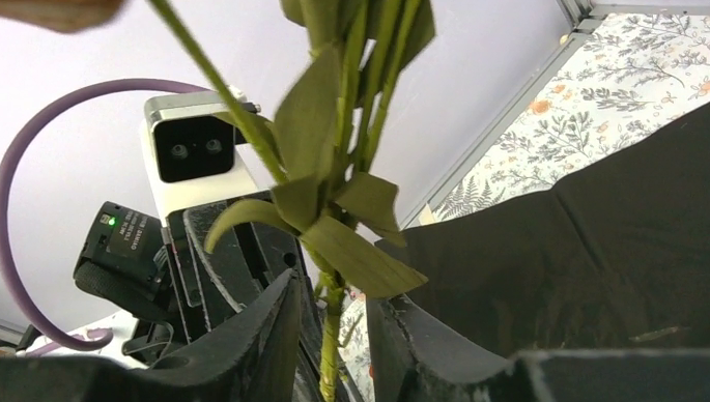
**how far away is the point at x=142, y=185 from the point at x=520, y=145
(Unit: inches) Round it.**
23

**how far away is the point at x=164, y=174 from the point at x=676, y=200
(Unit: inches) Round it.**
21

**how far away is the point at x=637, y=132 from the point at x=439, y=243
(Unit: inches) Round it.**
11

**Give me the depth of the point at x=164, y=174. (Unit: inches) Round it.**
9

